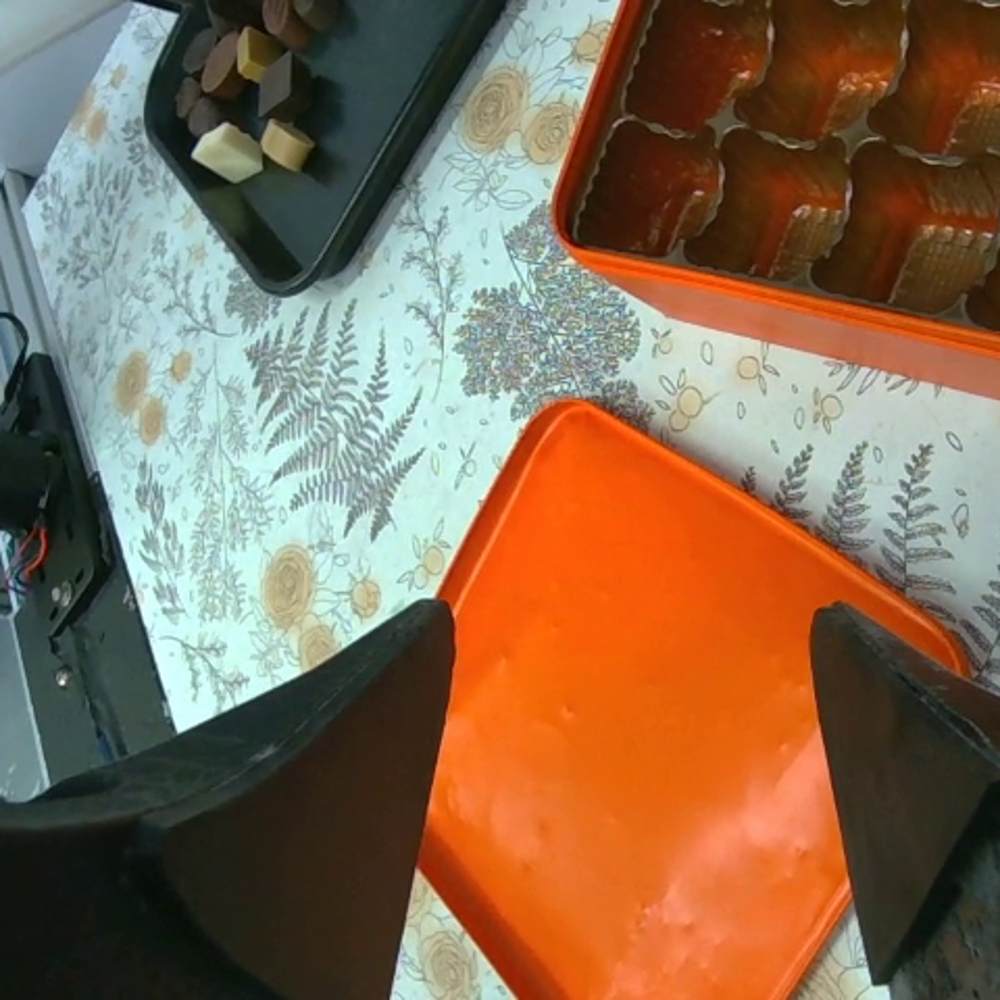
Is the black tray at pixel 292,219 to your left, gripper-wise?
Yes
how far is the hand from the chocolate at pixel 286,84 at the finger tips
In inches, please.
Around 16.9 inches
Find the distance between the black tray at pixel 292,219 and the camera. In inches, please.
Around 18.5 inches
